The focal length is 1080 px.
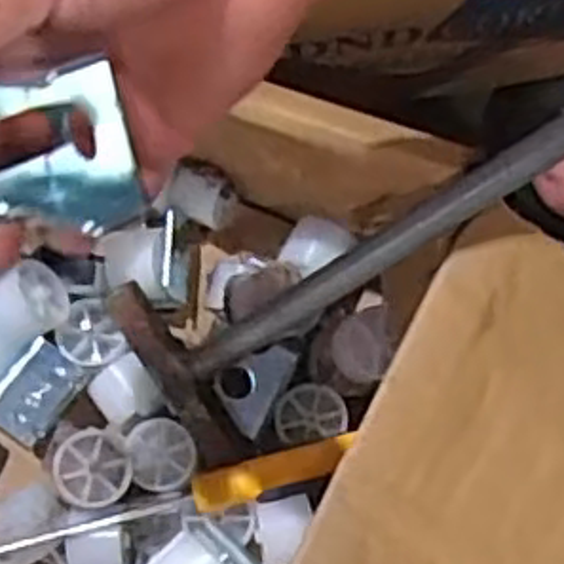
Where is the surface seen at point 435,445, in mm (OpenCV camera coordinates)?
(62, 66, 433)

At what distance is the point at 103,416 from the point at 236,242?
11.3 cm

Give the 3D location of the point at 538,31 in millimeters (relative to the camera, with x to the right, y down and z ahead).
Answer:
(117, -113, 513)

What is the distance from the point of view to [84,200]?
0.334 m

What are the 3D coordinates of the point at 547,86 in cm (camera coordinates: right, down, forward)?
(13.7, -9.9, 57.9)

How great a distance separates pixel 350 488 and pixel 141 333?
13.4 cm

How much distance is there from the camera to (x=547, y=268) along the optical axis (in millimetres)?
458

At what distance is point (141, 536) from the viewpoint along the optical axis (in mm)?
497

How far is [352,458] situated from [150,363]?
4.76 inches

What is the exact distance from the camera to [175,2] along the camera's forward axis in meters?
0.315

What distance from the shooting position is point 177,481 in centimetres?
49.6

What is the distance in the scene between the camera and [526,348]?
45.7cm

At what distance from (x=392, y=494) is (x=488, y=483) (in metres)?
0.048

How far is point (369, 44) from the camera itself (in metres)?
0.503

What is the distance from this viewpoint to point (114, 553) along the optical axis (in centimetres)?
48.8

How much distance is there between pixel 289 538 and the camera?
1.608ft
